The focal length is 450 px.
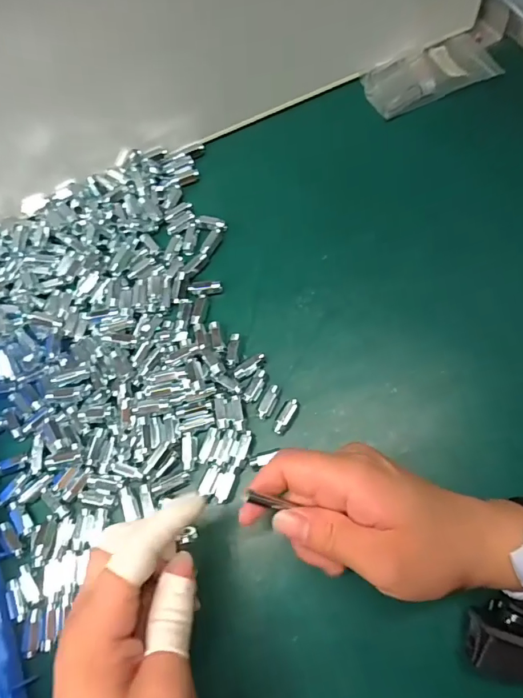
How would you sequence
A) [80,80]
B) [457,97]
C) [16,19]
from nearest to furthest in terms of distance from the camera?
[16,19] → [80,80] → [457,97]

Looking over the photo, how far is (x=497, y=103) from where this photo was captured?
1.355ft

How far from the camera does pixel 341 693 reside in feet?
0.903

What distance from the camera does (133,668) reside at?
0.682 ft

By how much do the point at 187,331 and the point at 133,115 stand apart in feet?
0.703

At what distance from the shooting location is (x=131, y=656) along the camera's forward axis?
0.689 ft

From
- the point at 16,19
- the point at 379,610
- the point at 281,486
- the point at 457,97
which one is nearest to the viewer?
the point at 281,486

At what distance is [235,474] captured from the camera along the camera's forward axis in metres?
0.323

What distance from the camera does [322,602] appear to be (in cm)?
29.4

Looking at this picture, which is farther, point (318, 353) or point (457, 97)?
point (457, 97)

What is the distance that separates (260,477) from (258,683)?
0.141 metres

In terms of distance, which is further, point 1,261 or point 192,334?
point 1,261

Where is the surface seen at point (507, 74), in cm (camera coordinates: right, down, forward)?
(23.3, -26.0, 42.4)

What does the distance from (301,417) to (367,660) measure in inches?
6.29

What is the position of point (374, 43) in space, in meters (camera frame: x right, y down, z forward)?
(0.116, -0.313, 0.458)

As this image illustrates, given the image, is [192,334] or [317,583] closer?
[317,583]

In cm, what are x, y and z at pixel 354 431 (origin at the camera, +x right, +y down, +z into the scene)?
(6.9, 6.1, 33.1)

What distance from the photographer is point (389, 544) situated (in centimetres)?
23.0

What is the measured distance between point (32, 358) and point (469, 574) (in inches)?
13.43

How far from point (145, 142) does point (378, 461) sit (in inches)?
14.23

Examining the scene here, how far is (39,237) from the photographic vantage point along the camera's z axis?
0.412 metres

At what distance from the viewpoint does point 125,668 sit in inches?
8.03

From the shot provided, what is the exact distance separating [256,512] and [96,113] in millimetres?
369
